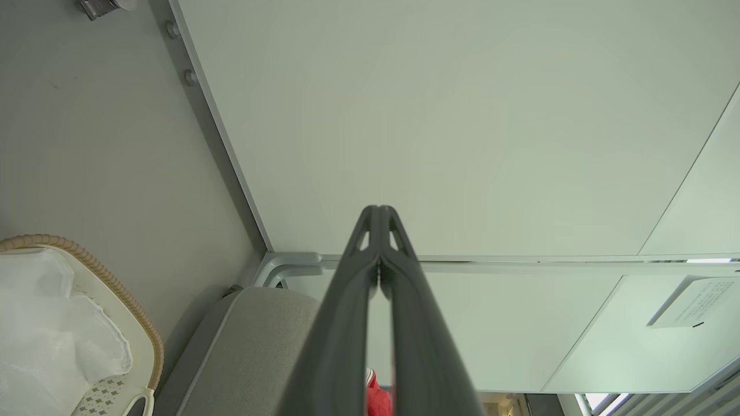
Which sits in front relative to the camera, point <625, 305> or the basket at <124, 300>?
basket at <124, 300>

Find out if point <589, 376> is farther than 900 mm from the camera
yes

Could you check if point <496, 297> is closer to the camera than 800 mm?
no

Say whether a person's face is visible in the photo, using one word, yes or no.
No

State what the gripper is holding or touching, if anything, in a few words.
Nothing

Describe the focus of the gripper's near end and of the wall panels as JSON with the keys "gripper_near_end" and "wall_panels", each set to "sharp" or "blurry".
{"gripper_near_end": "blurry", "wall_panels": "sharp"}

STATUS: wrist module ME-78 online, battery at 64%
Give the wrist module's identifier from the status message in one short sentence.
The wrist module is ME-78.

